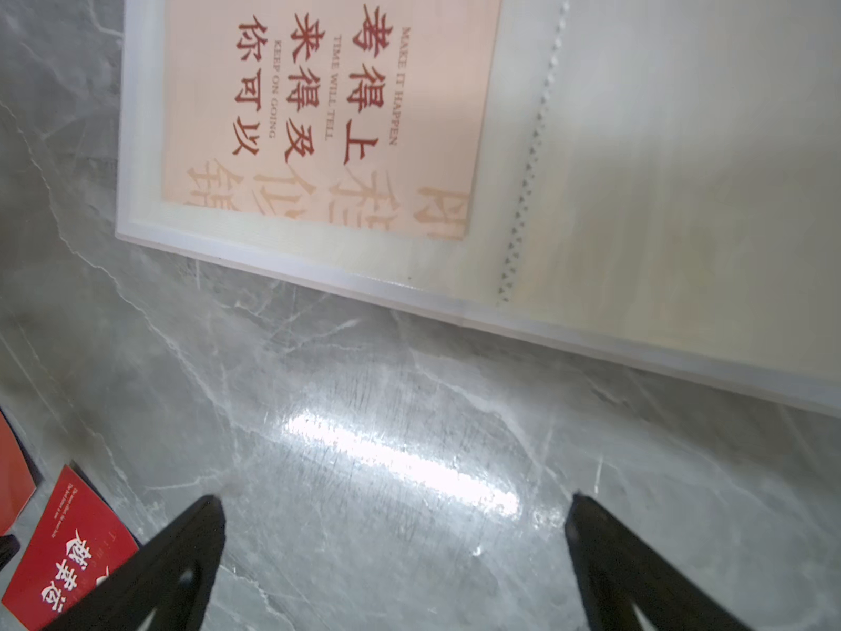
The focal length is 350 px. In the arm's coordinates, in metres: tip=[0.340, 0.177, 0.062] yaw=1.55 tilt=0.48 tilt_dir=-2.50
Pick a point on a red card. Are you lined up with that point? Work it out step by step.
Red card: at (82, 544)
Where the gripper would land: (435, 435)
Gap right in the picture ≈ -0.225 m
Gap up in the picture ≈ -0.099 m
Picture right, in the arm's axes = (cos(yaw), sin(yaw)) = (cos(1.55), sin(1.55)) = (0.021, 1.000)
Picture up, in the arm's axes = (-sin(yaw), cos(yaw)) = (-1.000, 0.021)
Move = gap right * picture right + gap up * picture up = -0.225 * (0.021, 1.000) + (-0.099) * (-1.000, 0.021) = (0.094, -0.227) m
Goal = tip + move = (0.340, 0.177) + (0.094, -0.227) = (0.434, -0.050) m
Distance to move = sqrt(0.094^2 + (-0.227)^2) = 0.246 m
Lined up (within 0.02 m)? 0.246 >= 0.02, so no
